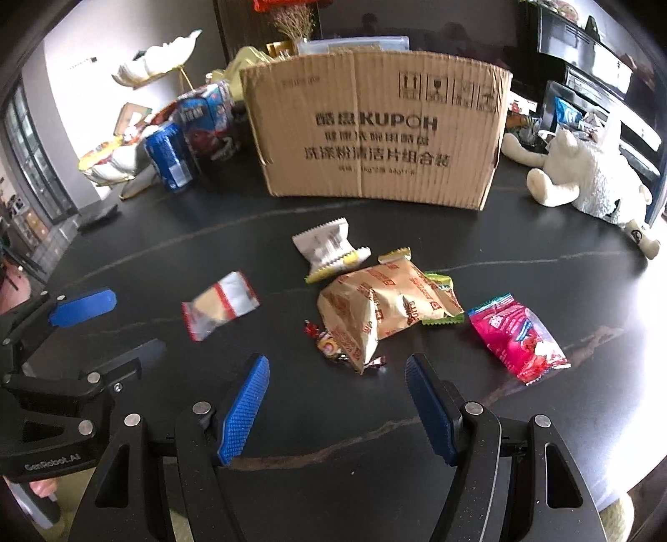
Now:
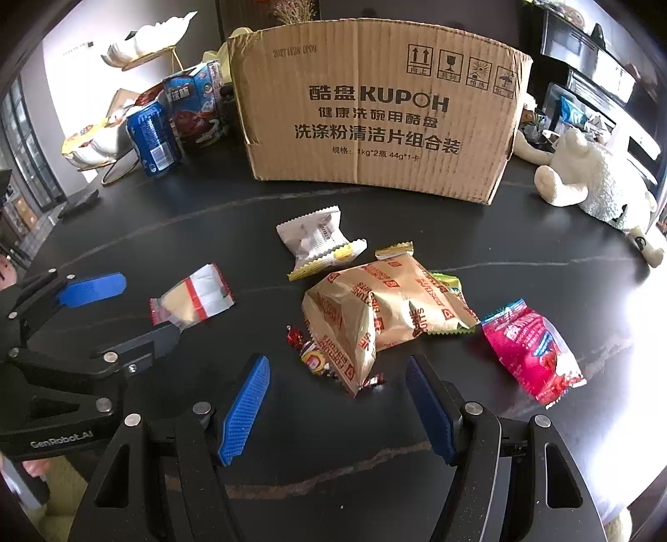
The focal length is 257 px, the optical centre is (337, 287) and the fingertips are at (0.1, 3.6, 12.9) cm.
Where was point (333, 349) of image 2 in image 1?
[344, 337]
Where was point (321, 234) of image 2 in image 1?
[331, 244]
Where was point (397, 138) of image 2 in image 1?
[394, 156]
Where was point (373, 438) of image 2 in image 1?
[378, 412]
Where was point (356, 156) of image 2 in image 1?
[360, 173]
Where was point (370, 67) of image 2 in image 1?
[367, 95]
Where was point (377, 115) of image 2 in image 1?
[375, 137]
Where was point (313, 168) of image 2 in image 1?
[322, 185]
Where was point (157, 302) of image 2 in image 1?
[189, 306]
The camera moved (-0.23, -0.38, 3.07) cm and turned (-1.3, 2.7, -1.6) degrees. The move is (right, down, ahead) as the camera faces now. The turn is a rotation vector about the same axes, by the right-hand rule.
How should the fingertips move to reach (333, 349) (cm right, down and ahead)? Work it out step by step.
In image 1: (344, 337)
Lens distortion: small
Without the rotation = (344, 337) rotated by (1.3, -2.7, 1.6) degrees = (331, 331)
Shift in y = 331 − 349 = -18 px
Pixels from centre = 331 − 287 = 44 px
Depth = (focal length × move down − pixels from centre × move ahead) / shift = (257 × (-0.38) − 44 × 3.07) / (-18) = (-97.66 − 135.08) / (-18) = -232.74 / (-18) = 12.9 cm
Right of the camera = (x − centre x) × depth / focal length = (333 − 337) × 12.9 / 257 = -0.2 cm
Down from the camera = (y − centre y) × depth / focal length = (349 − 287) × 12.9 / 257 = 3.1 cm
From the fingertips = (right, down, depth) − fingertips = (-0.2, 3.1, 12.9) − (0.1, 3.6, 12.9) = (-0.3, -0.5, 0.0) cm
Between the fingers? yes
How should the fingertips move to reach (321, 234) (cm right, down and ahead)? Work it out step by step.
In image 1: (331, 244)
Lens distortion: small
Without the rotation = (331, 244) rotated by (1.3, -2.7, 1.6) degrees = (320, 238)
Shift in y = 238 − 234 = 4 px, too small to triangulate
Estimated depth ≈ 15.5 cm
Right of the camera = (x − centre x) × depth / focal length = (321 − 337) × 15.5 / 257 = -1.0 cm
Down from the camera = (y − centre y) × depth / focal length = (234 − 287) × 15.5 / 257 = -3.2 cm
From the fingertips = (right, down, depth) − fingertips = (-1.0, -3.2, 15.5) − (0.1, 3.6, 12.9) = (-1.1, -6.8, 2.6) cm
Between the fingers? no
